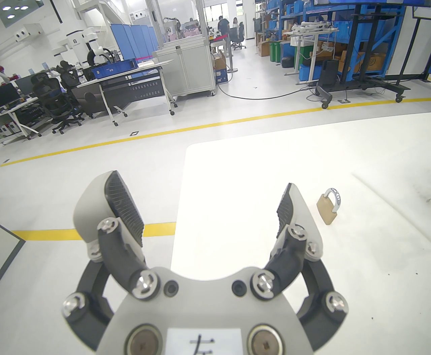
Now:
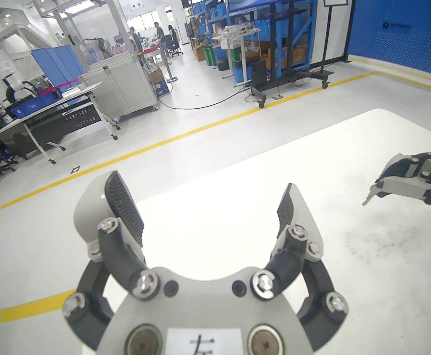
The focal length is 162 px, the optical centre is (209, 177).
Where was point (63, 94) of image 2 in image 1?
[139, 64]
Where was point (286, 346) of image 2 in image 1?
on the gripper
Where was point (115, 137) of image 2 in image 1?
[173, 113]
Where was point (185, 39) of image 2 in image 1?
[250, 34]
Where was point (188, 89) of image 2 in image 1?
[247, 80]
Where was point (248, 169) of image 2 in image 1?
[333, 131]
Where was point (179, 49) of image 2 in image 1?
[243, 42]
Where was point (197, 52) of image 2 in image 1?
[262, 47]
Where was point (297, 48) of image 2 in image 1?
[375, 55]
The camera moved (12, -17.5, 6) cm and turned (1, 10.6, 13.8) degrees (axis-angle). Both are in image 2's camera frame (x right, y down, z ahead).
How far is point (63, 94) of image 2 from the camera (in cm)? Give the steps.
Match in image 1: (139, 64)
Lens distortion: too large to triangulate
Depth: about 200.1 cm
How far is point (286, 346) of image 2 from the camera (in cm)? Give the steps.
Match in image 1: it moves with the camera, so can't triangulate
Depth: about 4.8 cm
